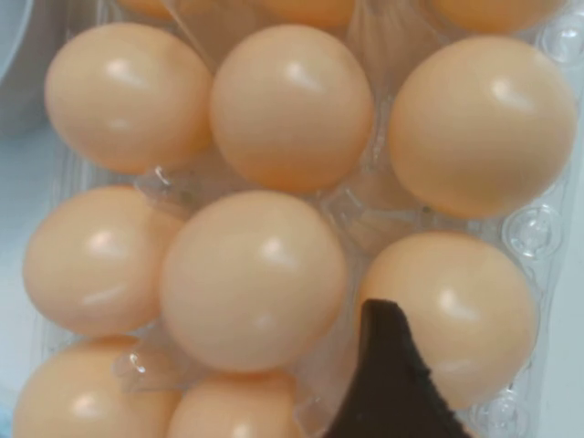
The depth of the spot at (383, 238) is 16.4 cm.
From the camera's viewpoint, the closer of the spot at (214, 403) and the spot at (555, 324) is the spot at (214, 403).
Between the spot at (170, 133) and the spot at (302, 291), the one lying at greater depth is the spot at (170, 133).
